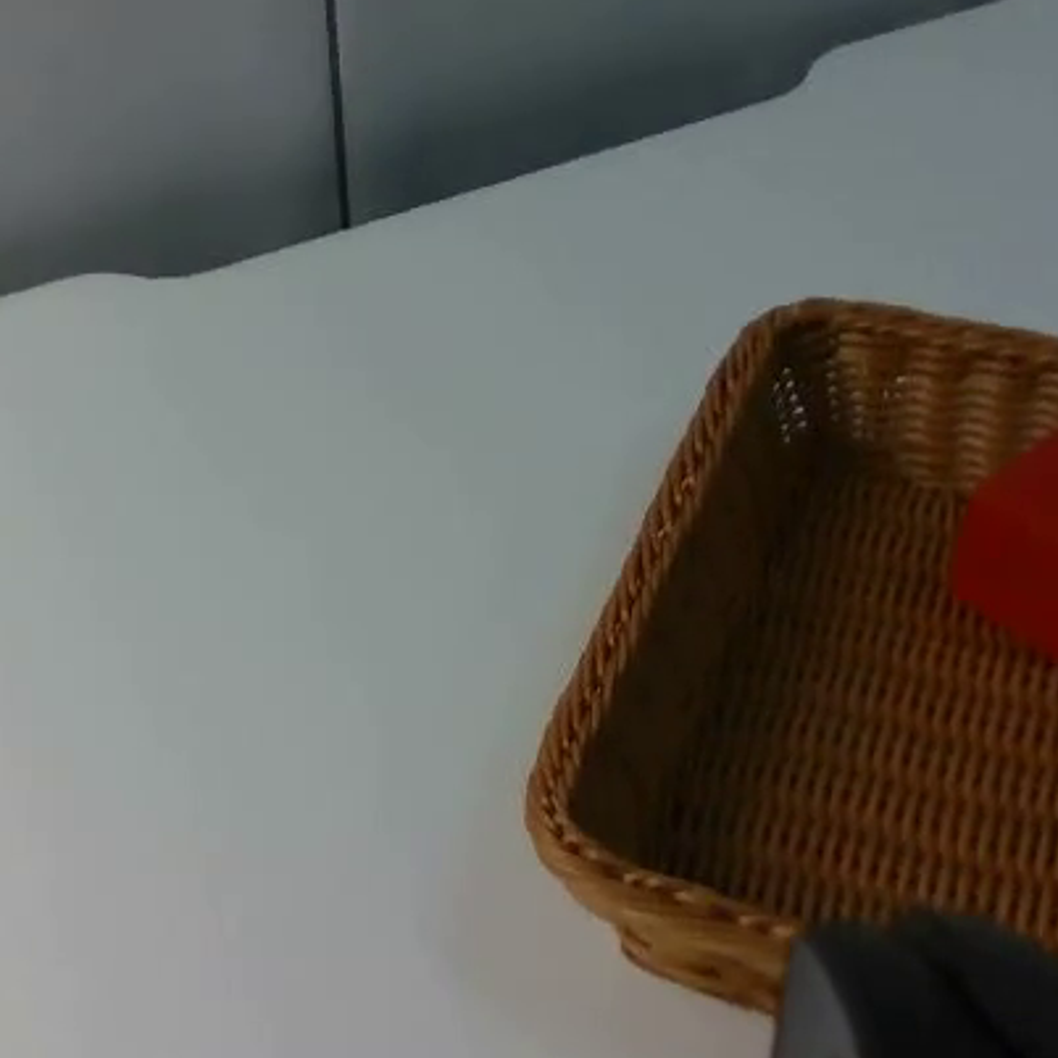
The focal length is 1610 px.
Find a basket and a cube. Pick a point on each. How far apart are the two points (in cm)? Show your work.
Basket: pixel (680, 698), depth ≈ 53.8 cm
Cube: pixel (1046, 540), depth ≈ 53.5 cm
Difference across the image ≈ 13.0 cm
Depth difference = 53.8 - 53.5 = 0.3 cm
Straight-line distance = √(difference across the image² + depth difference²) = √(13.0² + 0.3²) = 13.0 cm
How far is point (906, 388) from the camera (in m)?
0.614
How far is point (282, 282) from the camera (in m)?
0.781
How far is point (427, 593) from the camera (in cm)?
61.7
